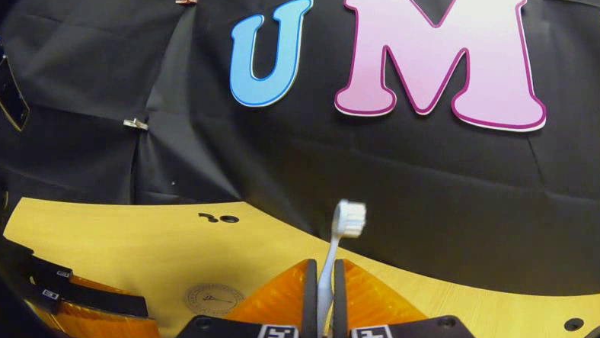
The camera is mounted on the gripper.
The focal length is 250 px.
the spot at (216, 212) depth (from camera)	0.687 m.
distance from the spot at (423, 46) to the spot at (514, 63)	0.159 m.
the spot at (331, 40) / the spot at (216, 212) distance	0.595 m.
